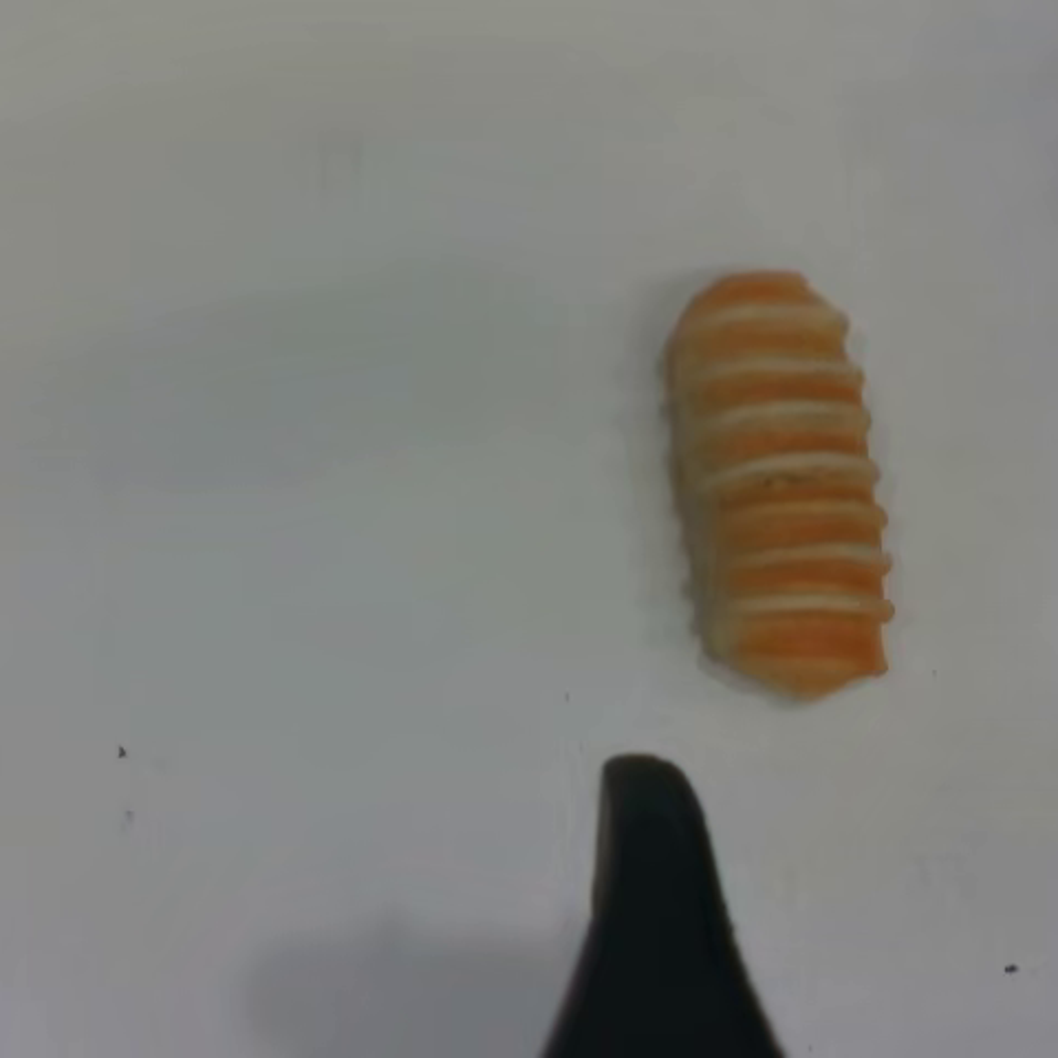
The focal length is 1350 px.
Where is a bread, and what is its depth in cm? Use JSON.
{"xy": [779, 481], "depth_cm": 44.1}
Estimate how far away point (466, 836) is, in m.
0.452
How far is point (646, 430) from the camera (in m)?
0.491
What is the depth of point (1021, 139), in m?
0.519
